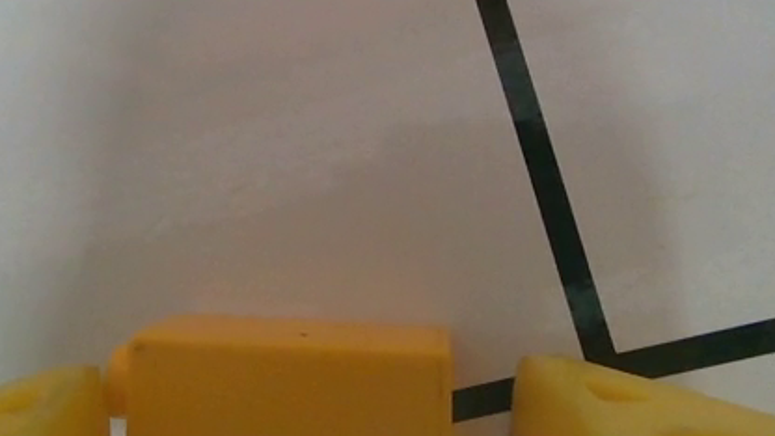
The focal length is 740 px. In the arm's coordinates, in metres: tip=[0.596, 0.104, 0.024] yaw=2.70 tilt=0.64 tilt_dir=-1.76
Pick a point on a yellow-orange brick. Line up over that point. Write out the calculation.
Yellow-orange brick: pixel (287, 420)
Going straight down, the gripper lands at: (306, 400)
Offset right in the image ≈ 0.000 m
Offset up in the image ≈ 0.001 m
Image right, in the arm's axes = (cos(yaw), sin(yaw)) = (cos(2.70), sin(2.70)) = (-0.904, 0.427)
Image up, in the arm's axes = (-sin(yaw), cos(yaw)) = (-0.427, -0.904)
Move = offset right * image right + offset up * image up = 0.000 * (-0.904, 0.427) + 0.001 * (-0.427, -0.904) = (0.000, -0.001) m
New position = tip + move = (0.596, 0.104) + (0.000, -0.001) = (0.596, 0.103) m
Distance to move = sqrt(0.000^2 + (-0.001)^2) = 0.001 m
Lined up before the move (within 0.02 m)? 0.001 < 0.02, so yes
